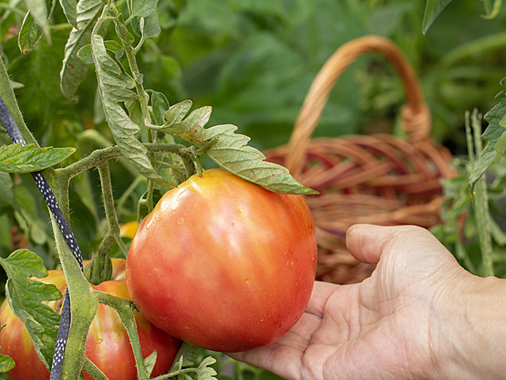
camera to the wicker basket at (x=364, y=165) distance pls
1120 mm
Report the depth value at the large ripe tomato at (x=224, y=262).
489 mm
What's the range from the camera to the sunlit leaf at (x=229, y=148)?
489 mm
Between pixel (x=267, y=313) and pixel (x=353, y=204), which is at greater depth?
pixel (x=353, y=204)
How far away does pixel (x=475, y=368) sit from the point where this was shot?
521 mm
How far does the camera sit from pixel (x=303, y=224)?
523 mm
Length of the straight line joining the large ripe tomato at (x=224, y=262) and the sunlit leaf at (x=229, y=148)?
62 mm
